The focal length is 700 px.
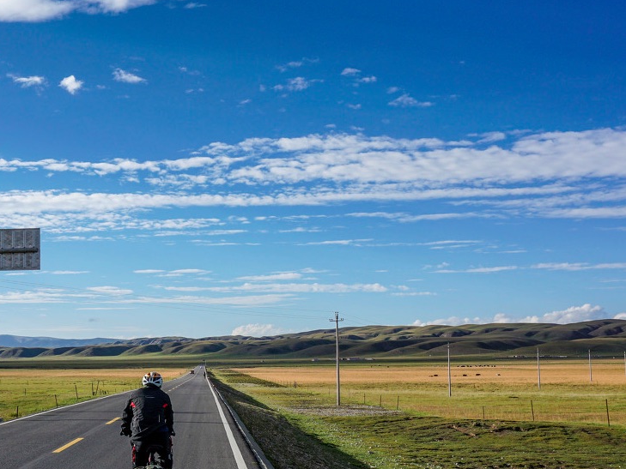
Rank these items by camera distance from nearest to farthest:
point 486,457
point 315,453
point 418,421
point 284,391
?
point 315,453, point 486,457, point 418,421, point 284,391

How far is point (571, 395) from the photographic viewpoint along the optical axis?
6654 cm

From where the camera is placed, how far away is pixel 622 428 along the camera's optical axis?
115ft

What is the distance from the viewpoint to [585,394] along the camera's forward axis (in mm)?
67574

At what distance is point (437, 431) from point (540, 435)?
4.79m

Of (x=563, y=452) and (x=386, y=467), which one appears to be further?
(x=563, y=452)

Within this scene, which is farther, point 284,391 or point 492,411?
point 284,391

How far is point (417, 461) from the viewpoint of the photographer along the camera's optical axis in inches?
1040

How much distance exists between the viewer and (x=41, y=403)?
46.1 meters

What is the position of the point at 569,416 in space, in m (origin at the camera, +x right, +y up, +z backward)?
(16.16, -11.61, -45.63)

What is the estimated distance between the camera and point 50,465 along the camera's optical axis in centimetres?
1361

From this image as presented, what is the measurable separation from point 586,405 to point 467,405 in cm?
868

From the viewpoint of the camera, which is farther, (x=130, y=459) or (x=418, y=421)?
(x=418, y=421)

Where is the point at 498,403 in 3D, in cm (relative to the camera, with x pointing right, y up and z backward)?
(1507, -1393, -5841)

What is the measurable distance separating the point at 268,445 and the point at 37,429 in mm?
7457

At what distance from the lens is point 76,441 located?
698 inches

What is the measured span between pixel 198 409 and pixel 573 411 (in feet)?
95.9

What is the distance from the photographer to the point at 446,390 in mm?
79188

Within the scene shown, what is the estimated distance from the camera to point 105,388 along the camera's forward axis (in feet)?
227

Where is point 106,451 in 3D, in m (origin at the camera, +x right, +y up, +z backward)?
(-4.87, -5.13, -15.85)

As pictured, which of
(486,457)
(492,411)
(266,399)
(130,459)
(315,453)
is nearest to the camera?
(130,459)

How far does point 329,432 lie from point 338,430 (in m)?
1.13

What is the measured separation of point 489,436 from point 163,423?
27.6m
